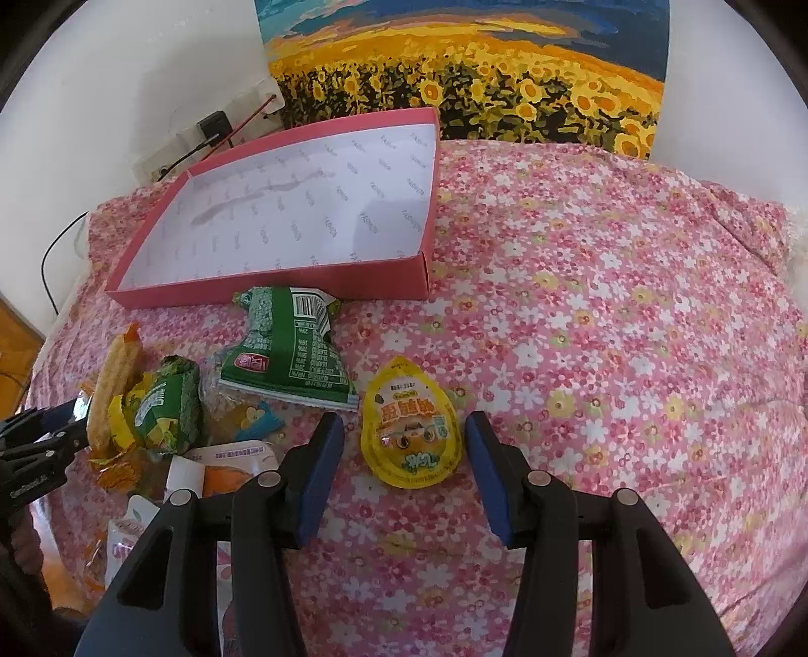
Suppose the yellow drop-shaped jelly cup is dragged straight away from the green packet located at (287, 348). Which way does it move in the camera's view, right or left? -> Right.
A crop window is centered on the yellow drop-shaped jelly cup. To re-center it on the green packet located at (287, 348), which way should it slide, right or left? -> Left.
